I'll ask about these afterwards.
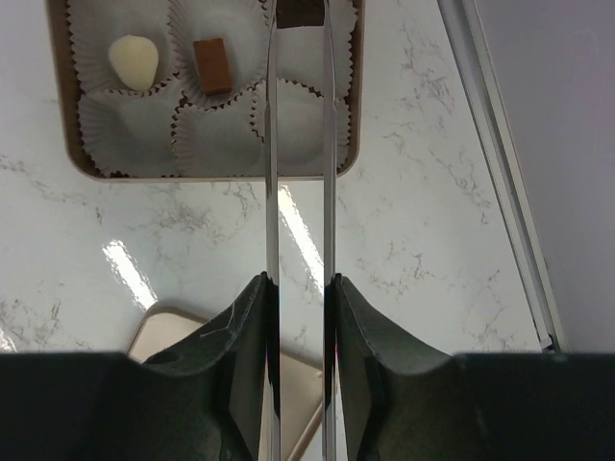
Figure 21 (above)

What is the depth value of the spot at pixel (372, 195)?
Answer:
32.1 cm
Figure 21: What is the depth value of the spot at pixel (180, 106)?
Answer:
25.5 cm
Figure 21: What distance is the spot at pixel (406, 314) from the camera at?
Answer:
35.3 cm
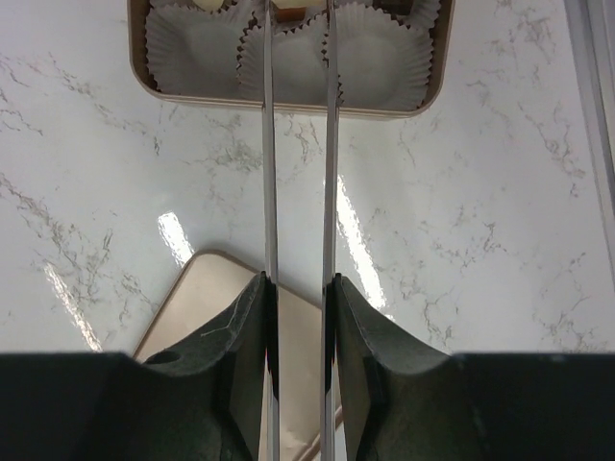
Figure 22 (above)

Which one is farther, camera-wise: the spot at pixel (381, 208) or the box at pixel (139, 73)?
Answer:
The spot at pixel (381, 208)
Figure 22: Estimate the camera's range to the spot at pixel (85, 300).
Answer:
31.0 cm
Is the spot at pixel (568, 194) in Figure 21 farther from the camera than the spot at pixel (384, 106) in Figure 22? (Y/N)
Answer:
Y
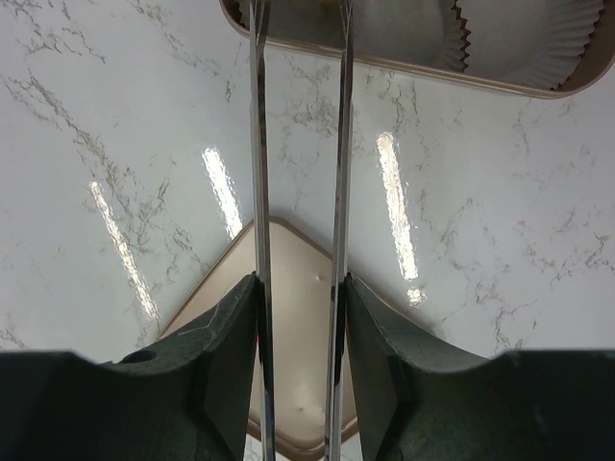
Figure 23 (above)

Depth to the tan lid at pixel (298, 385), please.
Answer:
32.7 cm
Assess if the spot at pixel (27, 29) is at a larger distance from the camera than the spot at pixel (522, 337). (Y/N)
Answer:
N
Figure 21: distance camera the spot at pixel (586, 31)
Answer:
25.7 cm
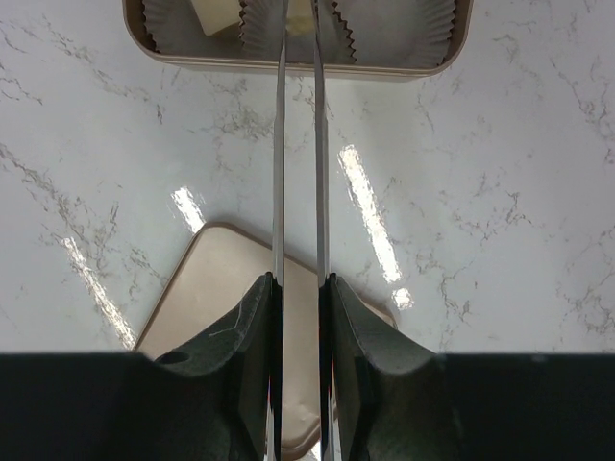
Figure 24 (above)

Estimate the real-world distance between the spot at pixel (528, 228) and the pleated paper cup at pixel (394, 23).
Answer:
18.2 cm
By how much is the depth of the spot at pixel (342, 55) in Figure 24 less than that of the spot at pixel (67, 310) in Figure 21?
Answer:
6.0 cm
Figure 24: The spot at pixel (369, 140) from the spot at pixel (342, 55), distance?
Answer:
6.1 cm
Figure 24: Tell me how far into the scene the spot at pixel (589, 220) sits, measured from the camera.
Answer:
28.7 cm
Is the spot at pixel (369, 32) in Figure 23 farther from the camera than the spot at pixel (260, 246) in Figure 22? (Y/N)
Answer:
N
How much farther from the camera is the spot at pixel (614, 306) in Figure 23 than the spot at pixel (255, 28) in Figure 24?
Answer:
4.3 cm
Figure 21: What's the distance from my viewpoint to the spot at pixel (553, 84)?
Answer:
29.5 cm
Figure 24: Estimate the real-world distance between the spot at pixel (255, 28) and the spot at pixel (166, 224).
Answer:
15.6 cm
